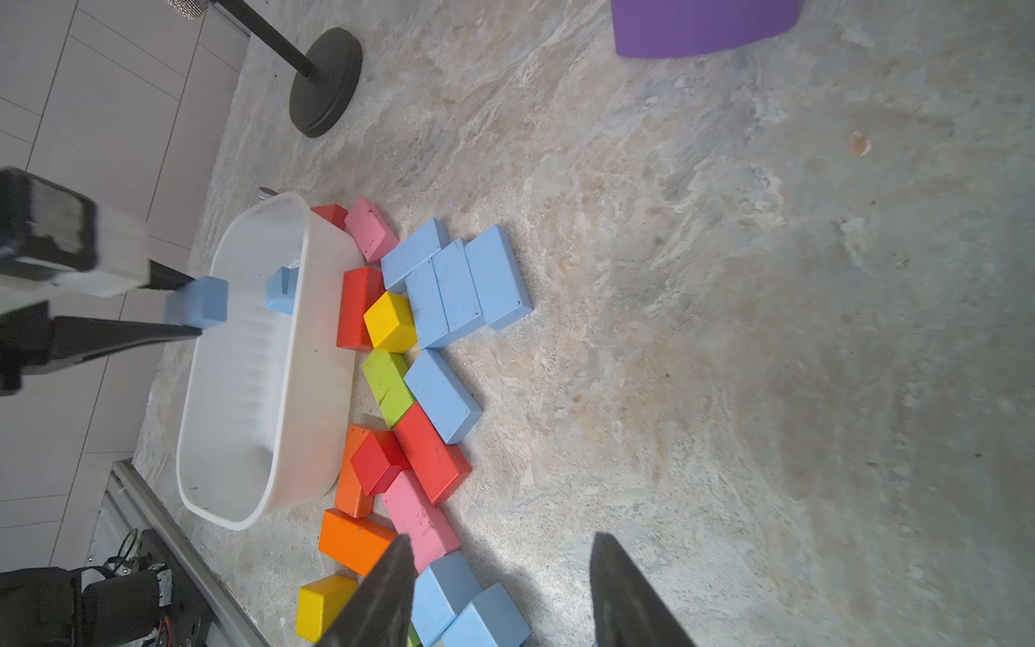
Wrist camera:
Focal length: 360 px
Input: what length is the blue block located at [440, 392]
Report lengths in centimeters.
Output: ~6.4 cm
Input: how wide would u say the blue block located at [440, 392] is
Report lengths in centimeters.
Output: ~3.3 cm
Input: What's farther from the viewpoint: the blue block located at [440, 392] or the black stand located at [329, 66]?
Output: the black stand
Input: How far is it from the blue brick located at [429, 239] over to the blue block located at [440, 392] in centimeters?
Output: ~11.2 cm
